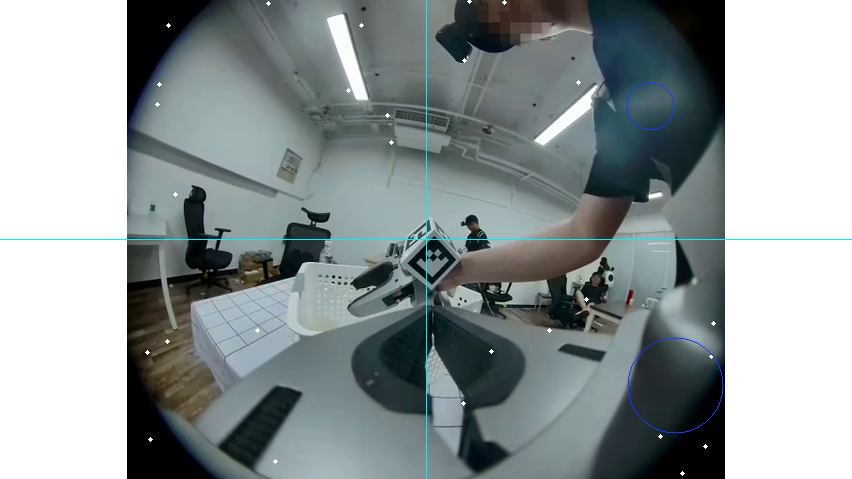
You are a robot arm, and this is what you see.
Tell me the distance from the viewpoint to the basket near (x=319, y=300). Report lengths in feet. Roughly 0.9 feet.
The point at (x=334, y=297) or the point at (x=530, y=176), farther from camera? The point at (x=530, y=176).
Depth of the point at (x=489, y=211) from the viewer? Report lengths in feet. Roughly 9.2 feet.
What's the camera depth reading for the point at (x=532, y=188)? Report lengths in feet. Roughly 9.5 feet.
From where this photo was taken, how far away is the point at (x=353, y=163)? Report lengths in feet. Roughly 8.6 feet.
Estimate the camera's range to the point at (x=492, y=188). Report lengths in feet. Roughly 9.3 feet.
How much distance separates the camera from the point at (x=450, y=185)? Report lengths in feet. Roughly 9.1 feet.
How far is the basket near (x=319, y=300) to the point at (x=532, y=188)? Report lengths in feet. Roughly 13.4 feet.
